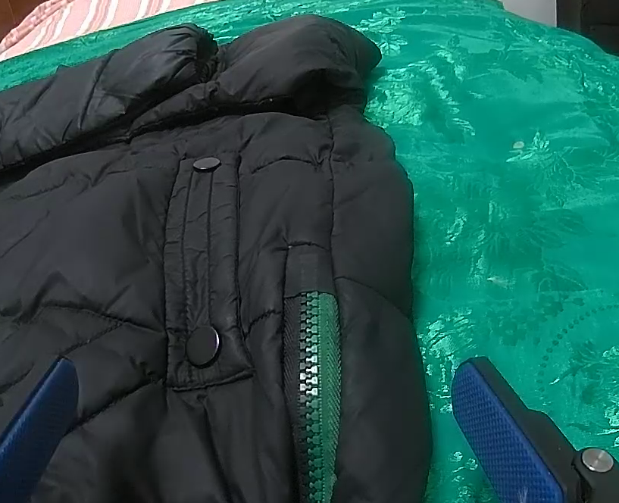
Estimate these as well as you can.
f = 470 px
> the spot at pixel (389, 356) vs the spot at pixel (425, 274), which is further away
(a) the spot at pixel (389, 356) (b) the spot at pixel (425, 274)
b
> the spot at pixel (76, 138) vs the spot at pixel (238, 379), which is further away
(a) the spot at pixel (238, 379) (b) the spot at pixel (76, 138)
b
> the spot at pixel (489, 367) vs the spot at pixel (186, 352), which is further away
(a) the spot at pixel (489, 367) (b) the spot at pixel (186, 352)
b
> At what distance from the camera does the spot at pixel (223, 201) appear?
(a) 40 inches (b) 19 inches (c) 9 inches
c
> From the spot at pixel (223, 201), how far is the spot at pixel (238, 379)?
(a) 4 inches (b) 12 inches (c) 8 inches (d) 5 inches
a
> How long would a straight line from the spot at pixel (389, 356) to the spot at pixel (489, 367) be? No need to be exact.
2 inches
